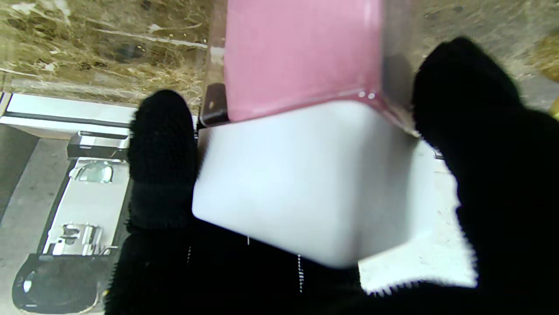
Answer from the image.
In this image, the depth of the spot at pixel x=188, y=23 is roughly 7.2 inches.
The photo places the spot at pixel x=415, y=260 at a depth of 14.0 inches.
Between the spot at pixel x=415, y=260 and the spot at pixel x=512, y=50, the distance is 11.5 inches.
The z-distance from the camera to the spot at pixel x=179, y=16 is 6.9 inches.
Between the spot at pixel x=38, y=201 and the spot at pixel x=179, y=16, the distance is 12.1 inches.
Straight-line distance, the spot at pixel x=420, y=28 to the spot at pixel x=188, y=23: 6.9 inches.
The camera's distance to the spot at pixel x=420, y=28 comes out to 7.0 inches.
